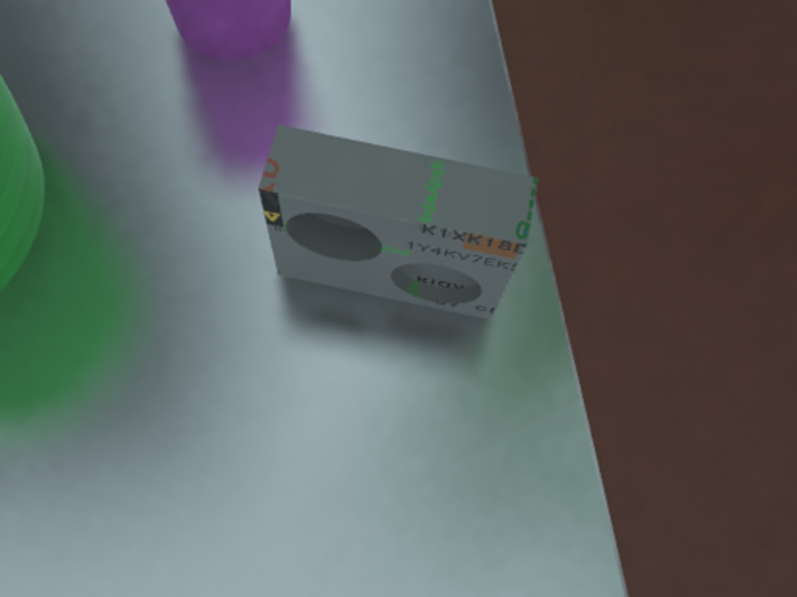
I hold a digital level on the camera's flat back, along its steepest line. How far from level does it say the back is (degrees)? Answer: 22
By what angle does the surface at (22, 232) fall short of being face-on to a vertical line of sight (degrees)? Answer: 84
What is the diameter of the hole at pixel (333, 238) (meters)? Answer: 0.036
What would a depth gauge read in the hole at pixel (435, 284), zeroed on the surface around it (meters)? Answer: 0.007
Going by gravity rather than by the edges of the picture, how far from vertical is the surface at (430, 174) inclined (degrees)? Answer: 90
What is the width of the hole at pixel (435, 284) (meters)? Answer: 0.036
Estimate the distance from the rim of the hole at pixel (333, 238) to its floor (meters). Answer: 0.014
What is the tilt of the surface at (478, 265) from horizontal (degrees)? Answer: 90
